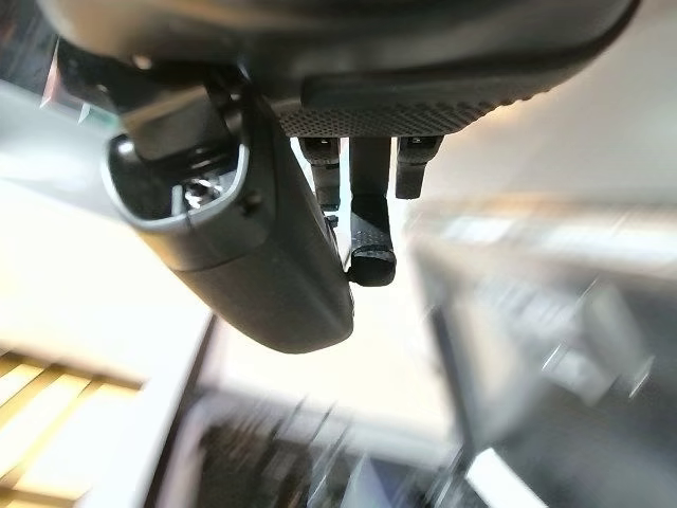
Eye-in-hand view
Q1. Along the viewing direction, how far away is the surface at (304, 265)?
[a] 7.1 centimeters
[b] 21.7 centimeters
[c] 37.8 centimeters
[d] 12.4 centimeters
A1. [a] 7.1 centimeters

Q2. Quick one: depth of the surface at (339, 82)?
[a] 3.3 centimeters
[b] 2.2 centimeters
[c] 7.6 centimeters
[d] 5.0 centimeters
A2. [d] 5.0 centimeters

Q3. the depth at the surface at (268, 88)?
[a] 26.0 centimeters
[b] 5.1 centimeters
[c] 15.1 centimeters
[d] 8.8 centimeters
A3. [b] 5.1 centimeters

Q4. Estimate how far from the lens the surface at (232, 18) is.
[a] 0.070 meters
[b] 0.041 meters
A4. [b] 0.041 meters

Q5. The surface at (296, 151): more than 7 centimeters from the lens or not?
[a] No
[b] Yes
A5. [b] Yes

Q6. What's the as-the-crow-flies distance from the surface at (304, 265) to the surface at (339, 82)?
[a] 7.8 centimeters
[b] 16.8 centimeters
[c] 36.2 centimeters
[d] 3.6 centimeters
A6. [d] 3.6 centimeters

